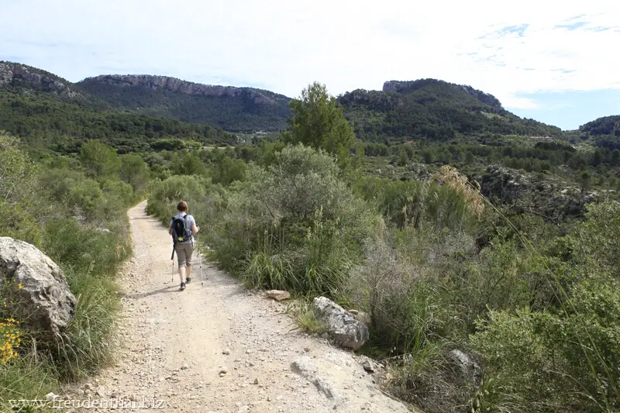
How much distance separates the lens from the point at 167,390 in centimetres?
362

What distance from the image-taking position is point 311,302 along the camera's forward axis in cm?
577

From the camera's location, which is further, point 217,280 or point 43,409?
point 217,280

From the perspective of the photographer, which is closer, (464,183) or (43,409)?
(43,409)

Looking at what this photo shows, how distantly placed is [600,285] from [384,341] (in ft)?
8.58

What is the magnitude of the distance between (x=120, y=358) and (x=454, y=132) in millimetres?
84127

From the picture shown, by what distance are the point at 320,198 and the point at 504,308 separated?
4781 millimetres

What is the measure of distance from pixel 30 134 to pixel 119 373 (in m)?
73.7

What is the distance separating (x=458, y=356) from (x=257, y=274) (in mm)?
3817

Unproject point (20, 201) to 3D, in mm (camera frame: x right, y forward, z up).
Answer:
(-6280, 7652, 101)

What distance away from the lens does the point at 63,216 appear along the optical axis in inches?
444

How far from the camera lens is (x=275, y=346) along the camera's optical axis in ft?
14.8

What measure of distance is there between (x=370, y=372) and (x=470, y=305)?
4.93 feet

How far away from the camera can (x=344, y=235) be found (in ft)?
24.5

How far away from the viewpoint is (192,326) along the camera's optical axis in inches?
200

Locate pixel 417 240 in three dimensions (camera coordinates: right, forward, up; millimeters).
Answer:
(1862, 6117, -591)

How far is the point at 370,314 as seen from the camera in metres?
4.95

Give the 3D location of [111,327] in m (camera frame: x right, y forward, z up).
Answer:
(-2.48, 4.41, -1.51)

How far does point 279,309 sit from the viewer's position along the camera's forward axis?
18.5 ft

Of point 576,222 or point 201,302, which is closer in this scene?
point 576,222

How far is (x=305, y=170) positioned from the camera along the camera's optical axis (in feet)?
31.3

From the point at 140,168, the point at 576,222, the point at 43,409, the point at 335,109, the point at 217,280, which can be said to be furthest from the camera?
the point at 140,168

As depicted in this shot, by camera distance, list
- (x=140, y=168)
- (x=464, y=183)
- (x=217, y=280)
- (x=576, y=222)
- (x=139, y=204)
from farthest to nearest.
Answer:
(x=140, y=168) > (x=139, y=204) > (x=217, y=280) > (x=576, y=222) > (x=464, y=183)
